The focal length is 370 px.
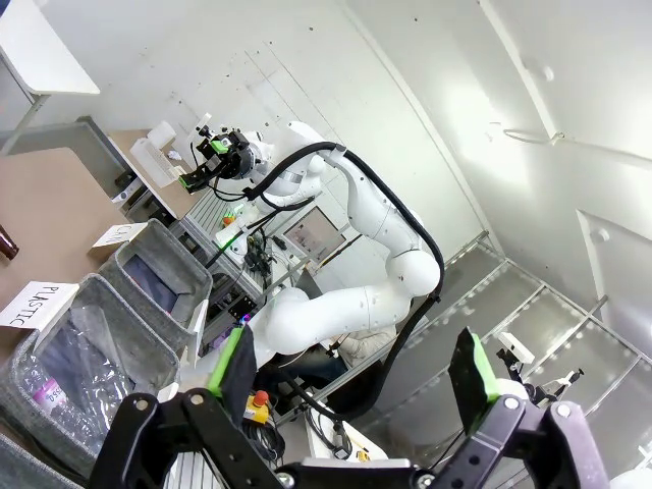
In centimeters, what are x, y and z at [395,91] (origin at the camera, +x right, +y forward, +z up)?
(70.5, 346.1, 160.4)

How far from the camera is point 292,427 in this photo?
112.6 cm

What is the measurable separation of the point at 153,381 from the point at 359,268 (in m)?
3.154

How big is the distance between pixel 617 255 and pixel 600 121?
1088 mm

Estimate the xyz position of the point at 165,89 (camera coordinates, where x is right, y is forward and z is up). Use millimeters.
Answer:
(-1490, 2992, 1494)

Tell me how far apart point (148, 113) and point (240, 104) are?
896 millimetres

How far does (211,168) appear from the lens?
0.711 meters

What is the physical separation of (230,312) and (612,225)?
8.785 feet

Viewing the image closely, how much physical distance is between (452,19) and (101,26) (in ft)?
9.222

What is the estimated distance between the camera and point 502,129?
2.691 m

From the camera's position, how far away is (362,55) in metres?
3.289

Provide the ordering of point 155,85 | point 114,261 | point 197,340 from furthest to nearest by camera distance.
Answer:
1. point 155,85
2. point 197,340
3. point 114,261

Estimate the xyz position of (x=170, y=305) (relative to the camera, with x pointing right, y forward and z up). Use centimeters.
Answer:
(-37.8, 84.0, -13.4)

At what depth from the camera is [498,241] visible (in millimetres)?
3900

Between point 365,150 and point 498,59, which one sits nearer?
point 498,59

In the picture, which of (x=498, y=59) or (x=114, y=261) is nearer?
(x=114, y=261)

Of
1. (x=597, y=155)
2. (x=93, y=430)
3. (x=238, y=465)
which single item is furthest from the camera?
(x=597, y=155)

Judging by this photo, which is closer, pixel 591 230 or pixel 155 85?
pixel 591 230

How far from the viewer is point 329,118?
3414 millimetres

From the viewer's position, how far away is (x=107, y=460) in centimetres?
7.0

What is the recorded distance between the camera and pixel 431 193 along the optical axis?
3.850 meters

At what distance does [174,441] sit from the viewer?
0.299 ft

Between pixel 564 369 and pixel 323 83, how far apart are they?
3251 millimetres
